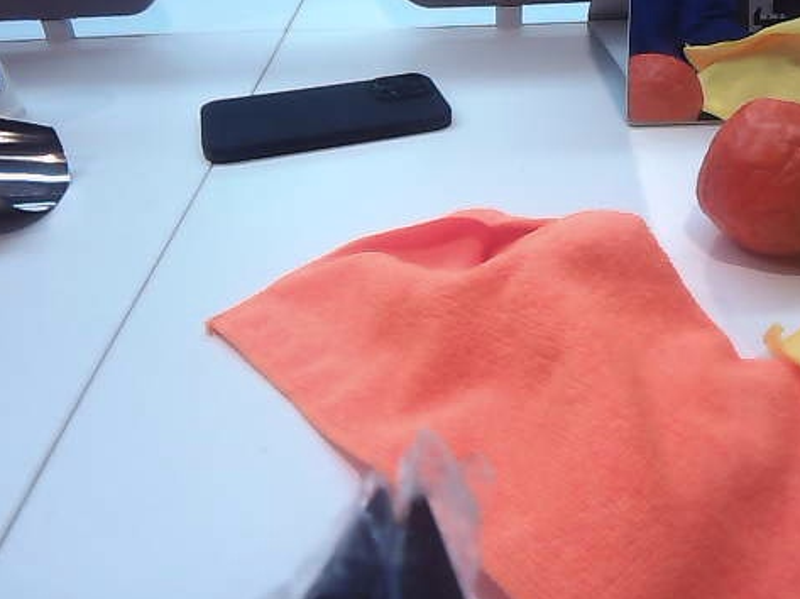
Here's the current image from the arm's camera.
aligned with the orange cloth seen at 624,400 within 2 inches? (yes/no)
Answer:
No
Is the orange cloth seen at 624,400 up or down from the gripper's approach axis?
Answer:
Down
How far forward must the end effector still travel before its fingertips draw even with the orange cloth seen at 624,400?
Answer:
Roughly 11.9 centimeters
